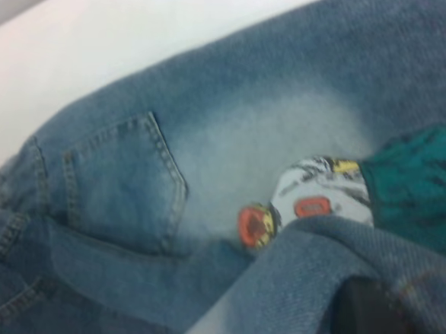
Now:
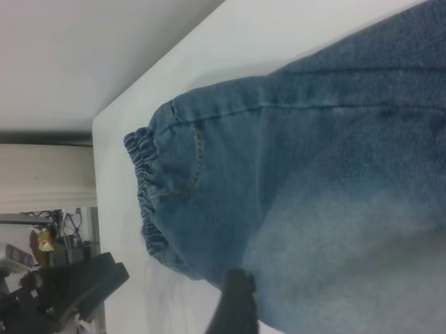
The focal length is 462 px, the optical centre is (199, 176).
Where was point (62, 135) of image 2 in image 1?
out of view
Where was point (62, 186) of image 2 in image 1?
out of view
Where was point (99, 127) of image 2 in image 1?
out of view
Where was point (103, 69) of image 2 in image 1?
out of view
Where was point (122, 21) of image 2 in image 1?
out of view
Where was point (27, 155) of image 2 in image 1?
out of view
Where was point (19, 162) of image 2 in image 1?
out of view
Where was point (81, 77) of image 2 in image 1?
out of view
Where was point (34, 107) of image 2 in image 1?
out of view
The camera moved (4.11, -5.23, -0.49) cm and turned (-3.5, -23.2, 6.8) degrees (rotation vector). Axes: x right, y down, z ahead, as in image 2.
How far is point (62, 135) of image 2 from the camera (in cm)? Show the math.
Same point in image 1: out of view, so can't triangulate
Depth by eye ≈ 103.3 cm
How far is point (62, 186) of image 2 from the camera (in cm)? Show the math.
Same point in image 1: out of view, so can't triangulate
Depth by eye ≈ 100.1 cm
